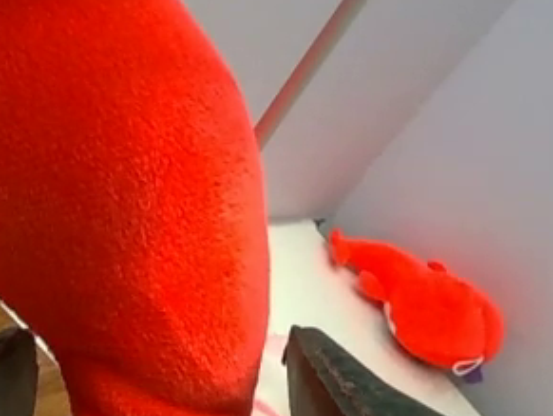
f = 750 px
- Distance from camera to the spot at pixel <464, 118>: does it exceed 0.4 meters?
a. No
b. Yes
- b
- I want to know how far the spot at pixel <515, 69> is from the camera.
a. 1.204 meters
b. 1.697 meters
c. 2.392 meters
d. 0.855 meters
- d
- which of the spot at pixel <251, 59> and the spot at pixel <453, 346> does the camera see from farther away
a. the spot at pixel <453, 346>
b. the spot at pixel <251, 59>
- a
- Give me the direct distance from the spot at pixel <109, 132> to the spot at pixel <251, 59>.
a. 0.247 meters
b. 0.537 meters
c. 1.167 meters
- b
- So how far away from us is the spot at pixel <187, 405> in this picture?
a. 0.055 meters
b. 0.451 meters
c. 0.223 meters
d. 0.111 meters
- d
- How far is the spot at pixel <4, 179> from where the picture was taken?
a. 0.065 meters
b. 0.241 meters
c. 0.101 meters
d. 0.156 meters
- c
